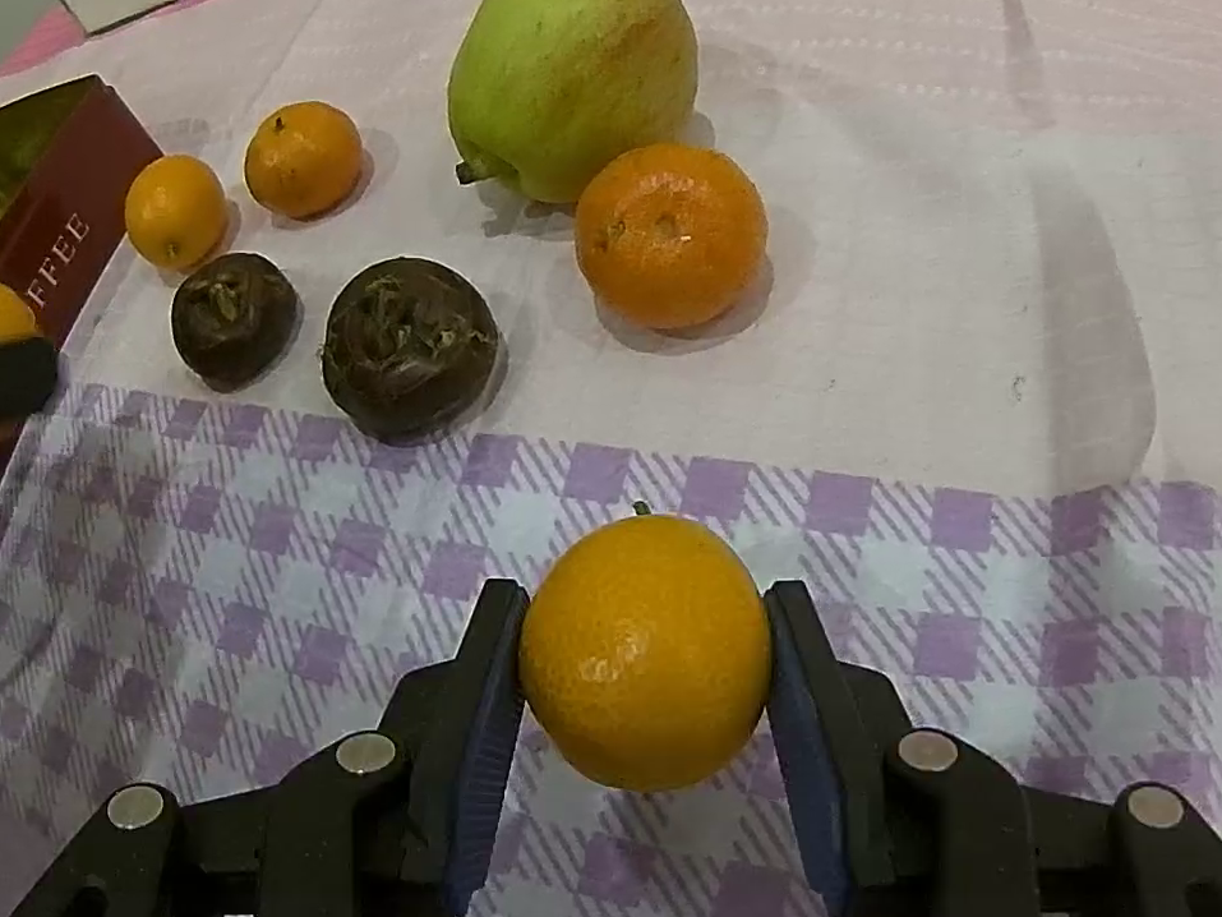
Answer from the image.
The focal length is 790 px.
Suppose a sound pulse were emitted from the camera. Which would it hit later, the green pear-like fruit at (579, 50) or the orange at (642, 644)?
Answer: The green pear-like fruit.
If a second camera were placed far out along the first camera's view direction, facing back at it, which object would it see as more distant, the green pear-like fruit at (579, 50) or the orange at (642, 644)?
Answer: The orange.
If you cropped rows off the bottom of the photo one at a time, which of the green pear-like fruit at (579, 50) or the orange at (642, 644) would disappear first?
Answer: The orange.
